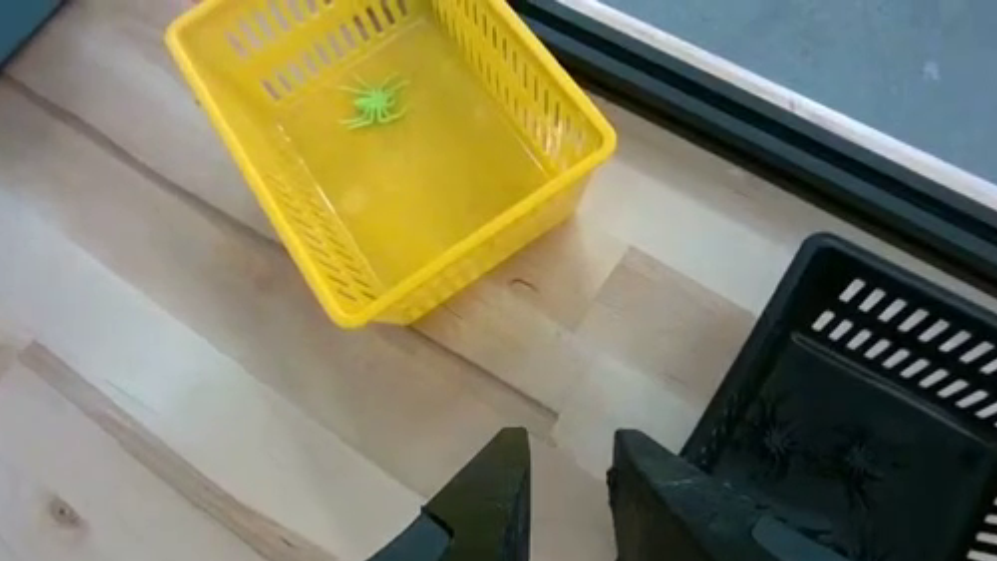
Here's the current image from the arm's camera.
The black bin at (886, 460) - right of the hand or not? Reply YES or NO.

YES

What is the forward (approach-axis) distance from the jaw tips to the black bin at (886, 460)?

Still 4.3 in.

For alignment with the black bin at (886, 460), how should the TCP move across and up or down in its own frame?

It's 4.7 in to the right and 2.4 in down in the gripper's frame.

